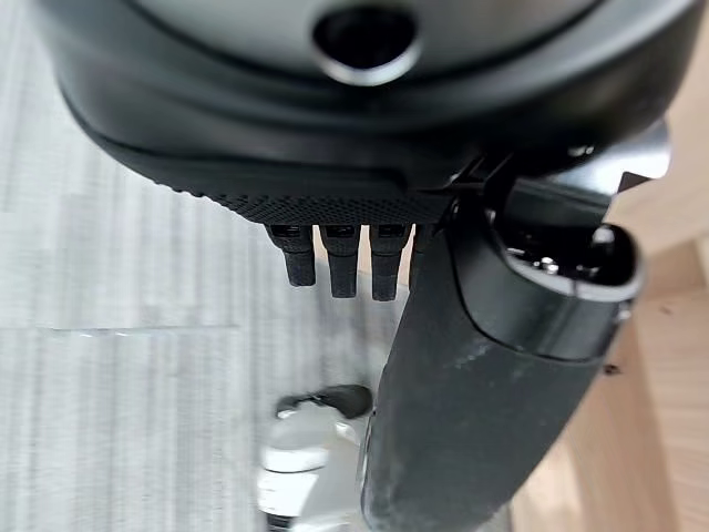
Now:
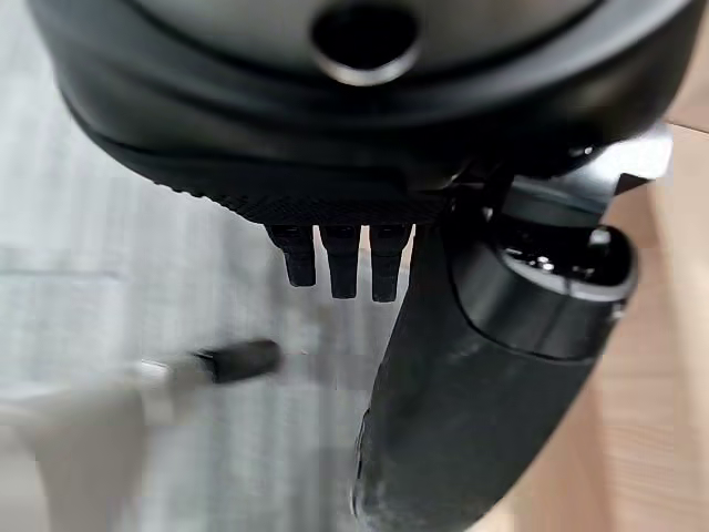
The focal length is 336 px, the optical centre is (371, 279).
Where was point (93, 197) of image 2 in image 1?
[211, 259]
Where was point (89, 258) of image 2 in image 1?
[213, 312]
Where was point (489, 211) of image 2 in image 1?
on the gripper
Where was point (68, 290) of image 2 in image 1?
[199, 341]
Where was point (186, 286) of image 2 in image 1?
[292, 331]
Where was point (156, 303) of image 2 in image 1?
[269, 347]
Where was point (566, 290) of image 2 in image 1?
on the gripper
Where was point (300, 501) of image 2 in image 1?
hidden
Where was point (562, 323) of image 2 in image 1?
on the gripper
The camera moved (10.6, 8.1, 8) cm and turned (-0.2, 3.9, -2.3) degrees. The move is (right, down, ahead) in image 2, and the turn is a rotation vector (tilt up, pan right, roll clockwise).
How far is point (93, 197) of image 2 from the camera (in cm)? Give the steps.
In image 1: (211, 259)
Lens distortion: small
With the camera's turn undone = (211, 259) rotated by (0.2, -3.9, 2.3) degrees = (183, 250)
Disparity in x = 183 − 93 = 90 px
Pixels from centre = 183 − 371 = -188 px
Depth = (focal length × move right − pixels from centre × move ahead) / disparity = (336 × 10.6 − (-188) × 8) / 90 = (3561.6 − (-1504)) / 90 = 5065.6 / 90 = 56.3 cm
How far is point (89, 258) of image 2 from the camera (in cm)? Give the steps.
In image 1: (213, 312)
Lens distortion: small
With the camera's turn undone = (213, 312) rotated by (0.2, -3.9, 2.3) degrees = (183, 305)
Disparity in x = 183 − 89 = 94 px
Pixels from centre = 183 − 371 = -188 px
Depth = (focal length × move right − pixels from centre × move ahead) / disparity = (336 × 10.6 − (-188) × 8) / 94 = (3561.6 − (-1504)) / 94 = 5065.6 / 94 = 53.9 cm
